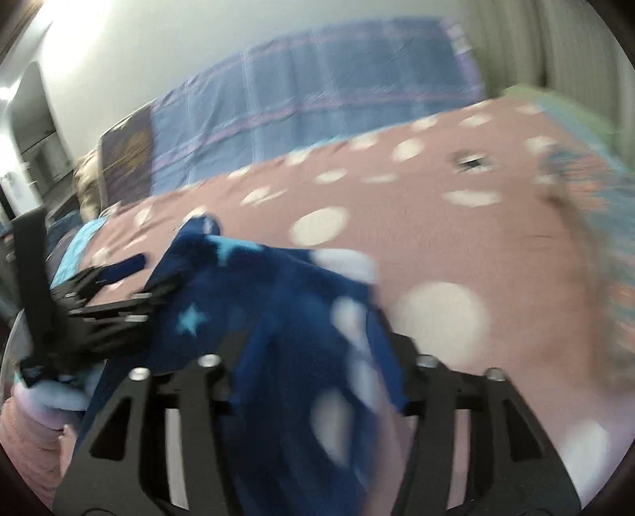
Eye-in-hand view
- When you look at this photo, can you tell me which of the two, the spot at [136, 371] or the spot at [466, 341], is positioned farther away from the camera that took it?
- The spot at [466, 341].
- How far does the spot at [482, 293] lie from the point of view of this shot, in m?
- 0.154 m.
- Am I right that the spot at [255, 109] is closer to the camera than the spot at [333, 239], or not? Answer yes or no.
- No.
